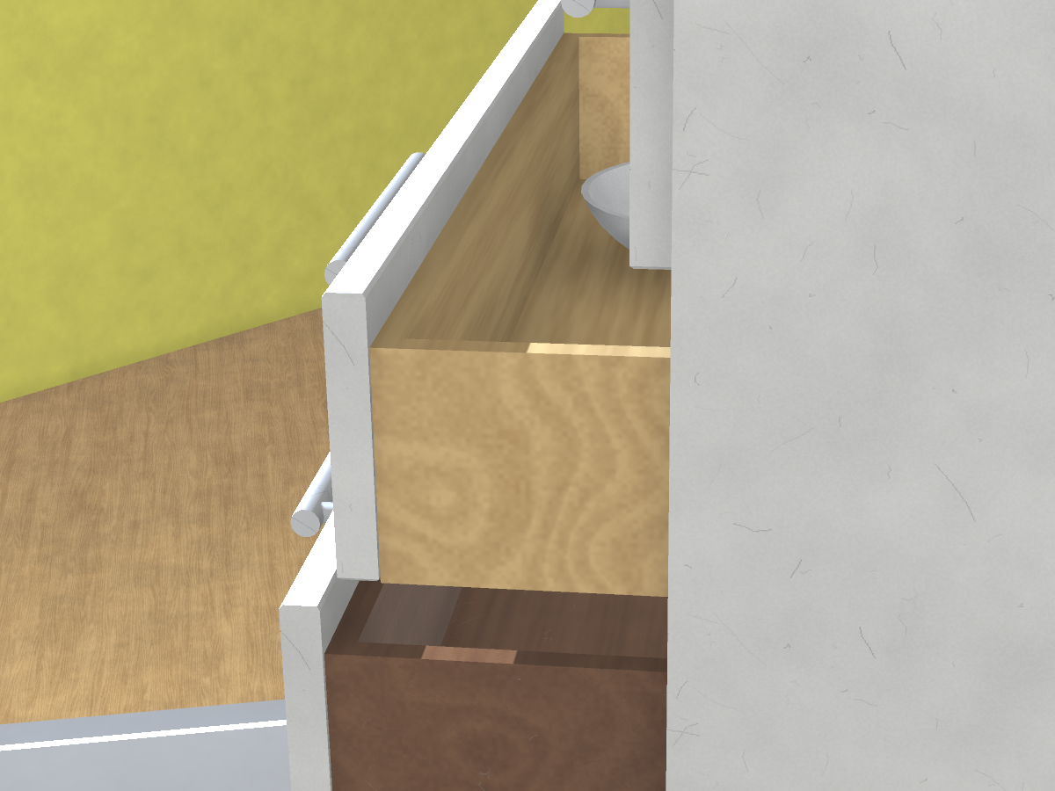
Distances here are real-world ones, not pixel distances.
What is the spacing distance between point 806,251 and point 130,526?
8.873 feet

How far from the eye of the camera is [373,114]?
13.252ft

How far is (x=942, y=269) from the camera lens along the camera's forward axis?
1.654 ft

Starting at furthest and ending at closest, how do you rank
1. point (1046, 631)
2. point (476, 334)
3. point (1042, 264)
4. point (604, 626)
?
point (604, 626), point (476, 334), point (1046, 631), point (1042, 264)

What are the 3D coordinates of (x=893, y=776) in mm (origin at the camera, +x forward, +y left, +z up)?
(558, -101, -105)

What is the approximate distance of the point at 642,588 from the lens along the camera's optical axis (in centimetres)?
56.0

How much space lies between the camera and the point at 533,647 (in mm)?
725

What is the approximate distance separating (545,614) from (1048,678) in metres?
0.246

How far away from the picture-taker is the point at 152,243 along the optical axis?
12.309ft

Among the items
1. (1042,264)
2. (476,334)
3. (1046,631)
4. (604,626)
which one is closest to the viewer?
(1042,264)

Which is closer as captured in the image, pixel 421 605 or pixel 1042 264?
pixel 1042 264

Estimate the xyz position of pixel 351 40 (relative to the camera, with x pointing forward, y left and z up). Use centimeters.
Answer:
(395.3, 34.5, 69.4)

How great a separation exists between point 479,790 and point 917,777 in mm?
127

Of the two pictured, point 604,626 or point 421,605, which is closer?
point 421,605

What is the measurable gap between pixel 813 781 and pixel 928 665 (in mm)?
48

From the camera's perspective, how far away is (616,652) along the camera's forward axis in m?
0.720

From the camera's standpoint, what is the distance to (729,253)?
1.674 ft

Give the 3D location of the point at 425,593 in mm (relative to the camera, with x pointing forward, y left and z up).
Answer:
(695, 35, -68)

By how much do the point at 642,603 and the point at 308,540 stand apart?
2.338 meters

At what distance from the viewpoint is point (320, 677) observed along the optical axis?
58.3 cm

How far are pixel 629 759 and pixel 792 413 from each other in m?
0.122

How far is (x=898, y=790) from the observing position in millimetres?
560
